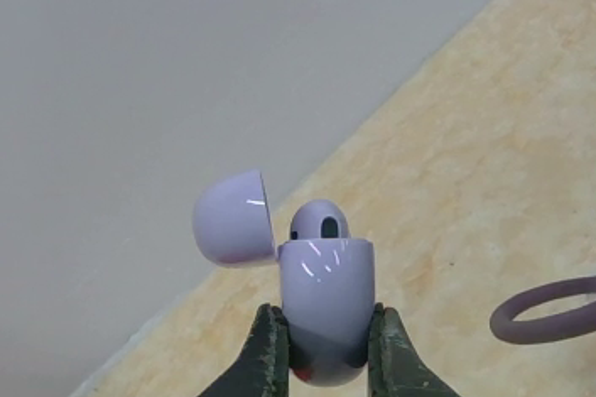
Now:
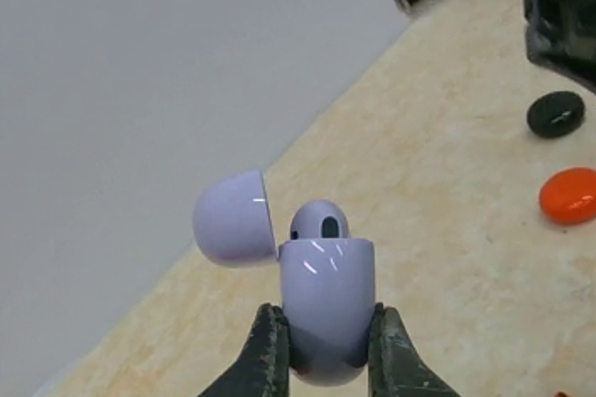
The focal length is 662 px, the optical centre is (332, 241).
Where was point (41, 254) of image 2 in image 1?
[154, 193]
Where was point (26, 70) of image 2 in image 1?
[143, 14]
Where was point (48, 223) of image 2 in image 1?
[161, 164]
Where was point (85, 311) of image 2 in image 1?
[193, 249]
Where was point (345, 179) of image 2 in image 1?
[451, 129]
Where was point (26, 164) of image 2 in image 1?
[142, 106]
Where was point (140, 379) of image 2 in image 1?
[244, 317]
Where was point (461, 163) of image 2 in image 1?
[576, 116]
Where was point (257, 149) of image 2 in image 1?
[362, 95]
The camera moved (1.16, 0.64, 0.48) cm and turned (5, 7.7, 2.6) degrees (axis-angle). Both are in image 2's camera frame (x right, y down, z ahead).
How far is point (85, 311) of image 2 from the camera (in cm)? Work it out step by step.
In image 1: (193, 249)
Lens distortion: small
With the camera's turn undone = (193, 249) rotated by (-5, -7.7, -2.6) degrees = (98, 317)
Disparity in x = 98 - 85 = 13 px
Pixels from centre = 98 - 332 = -234 px
Depth = (focal length * move right - pixels from centre * move ahead) / disparity = (662 * 1.16 - (-234) * 0.48) / 13 = (767.92 - (-112.32)) / 13 = 880.24 / 13 = 67.7 cm
